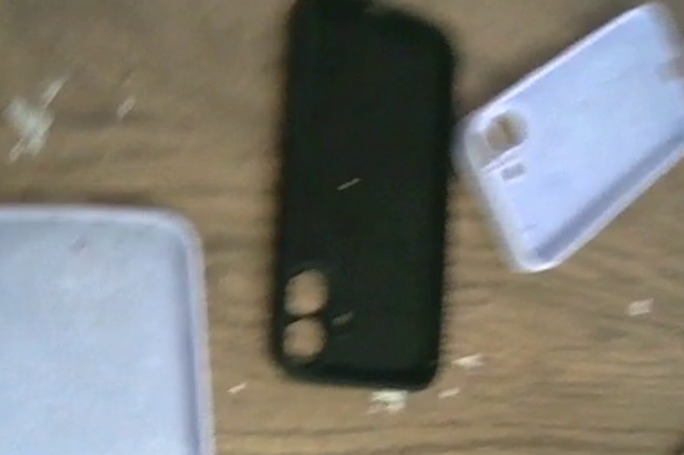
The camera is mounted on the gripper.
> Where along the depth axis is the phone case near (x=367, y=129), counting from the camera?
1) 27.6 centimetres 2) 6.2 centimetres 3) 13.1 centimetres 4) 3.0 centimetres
1
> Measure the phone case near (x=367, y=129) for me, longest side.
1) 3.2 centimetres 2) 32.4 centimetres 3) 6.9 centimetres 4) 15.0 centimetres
4
